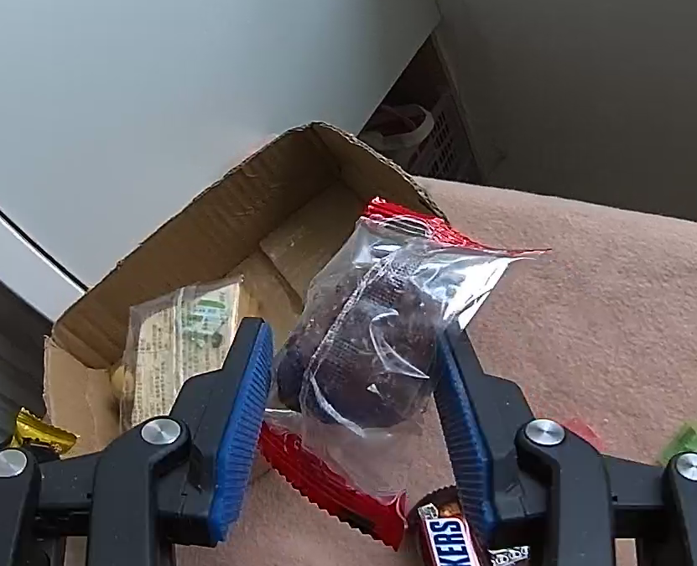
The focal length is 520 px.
distance from camera to the surface at (254, 289)? In cm, please. Digits only.
36.3
distance from camera to the surface at (336, 54)? In cm, please. Digits only.
57.4
distance from camera to the surface at (96, 62)? In cm, please. Digits only.
36.1
distance from camera to the surface at (483, 467)? In cm, please. Digits only.
7.5
